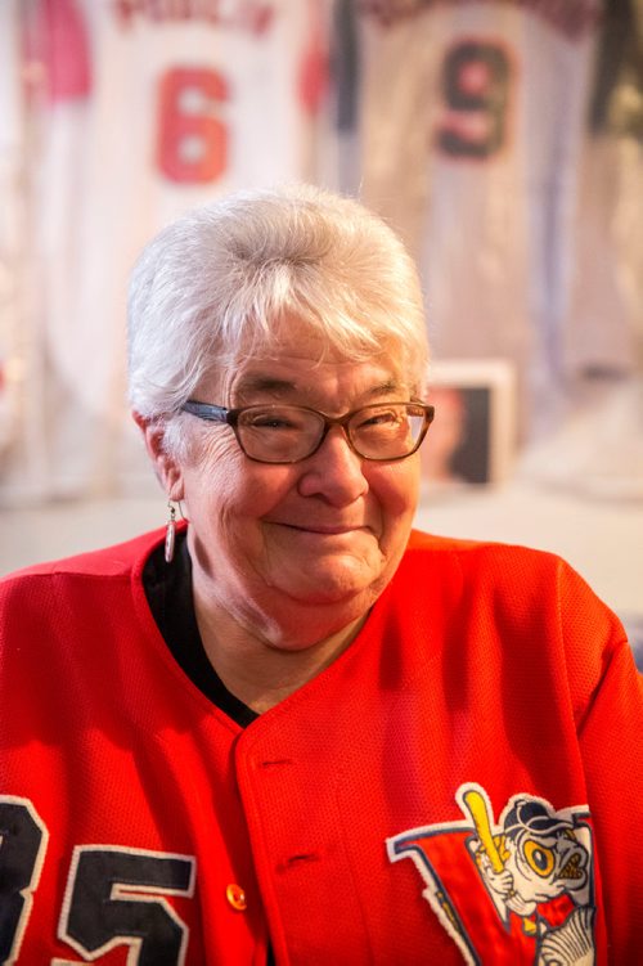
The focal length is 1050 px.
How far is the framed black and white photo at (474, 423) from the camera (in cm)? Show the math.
Edge pixels: (470, 360), (470, 484)
Physical span ≈ 28.6 cm
Span in pixels = 484 - 360 = 124 px
Distance = focal length * physical span / span in pixels = 1050 * 28.6 / 124 = 242.2 cm
